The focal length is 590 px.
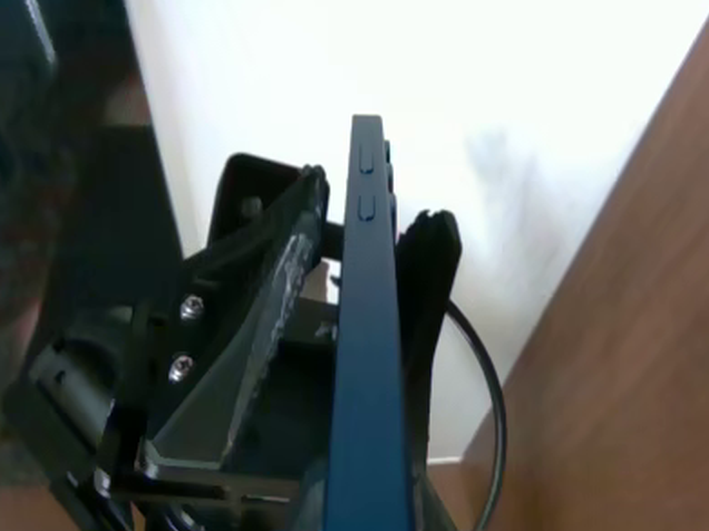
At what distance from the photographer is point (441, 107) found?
44.4 centimetres

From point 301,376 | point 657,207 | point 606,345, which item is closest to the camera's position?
point 301,376

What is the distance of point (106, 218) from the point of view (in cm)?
123.3

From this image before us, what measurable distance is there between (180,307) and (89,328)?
0.102 metres

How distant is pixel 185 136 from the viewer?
0.460 metres

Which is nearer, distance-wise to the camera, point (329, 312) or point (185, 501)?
point (185, 501)

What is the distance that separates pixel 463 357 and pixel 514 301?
0.396 feet

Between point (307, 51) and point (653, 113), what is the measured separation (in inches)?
10.73

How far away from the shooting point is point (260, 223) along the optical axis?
160 millimetres

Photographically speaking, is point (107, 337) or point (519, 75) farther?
point (519, 75)

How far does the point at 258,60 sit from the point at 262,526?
0.311 m

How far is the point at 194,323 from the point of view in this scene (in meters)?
0.178

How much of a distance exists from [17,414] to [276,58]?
273mm

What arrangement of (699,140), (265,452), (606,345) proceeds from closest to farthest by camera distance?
(265,452) < (699,140) < (606,345)

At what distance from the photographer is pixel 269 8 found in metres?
0.382

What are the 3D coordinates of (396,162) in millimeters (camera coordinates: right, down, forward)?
(35, -85, 485)

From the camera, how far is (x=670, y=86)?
0.432m

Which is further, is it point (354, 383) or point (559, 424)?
point (559, 424)

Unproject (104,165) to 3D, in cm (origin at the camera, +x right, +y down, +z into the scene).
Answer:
(-54.8, -21.9, 131.9)

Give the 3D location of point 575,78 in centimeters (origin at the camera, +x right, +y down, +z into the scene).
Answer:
(16.3, -13.7, 42.6)

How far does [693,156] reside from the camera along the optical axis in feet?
1.330

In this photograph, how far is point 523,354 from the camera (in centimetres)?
71.8

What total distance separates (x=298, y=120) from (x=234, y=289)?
11.70 inches
